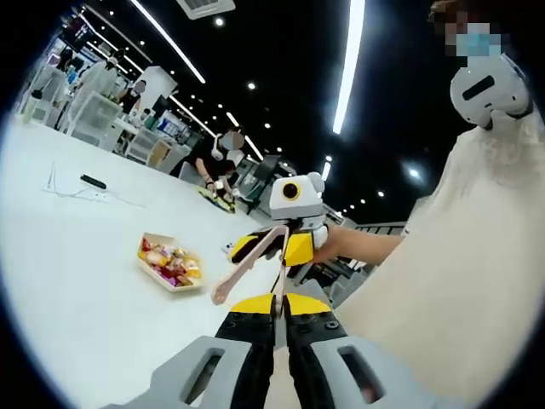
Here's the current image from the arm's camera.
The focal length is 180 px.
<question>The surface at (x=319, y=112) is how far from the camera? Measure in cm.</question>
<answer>290.2</answer>
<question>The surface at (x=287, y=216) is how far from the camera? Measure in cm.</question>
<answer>27.1</answer>
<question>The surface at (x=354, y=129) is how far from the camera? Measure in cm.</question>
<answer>267.9</answer>
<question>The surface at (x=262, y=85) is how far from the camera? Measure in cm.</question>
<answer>299.6</answer>
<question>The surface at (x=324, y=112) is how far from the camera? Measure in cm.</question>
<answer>282.0</answer>
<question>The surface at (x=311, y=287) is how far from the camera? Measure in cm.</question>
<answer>56.5</answer>
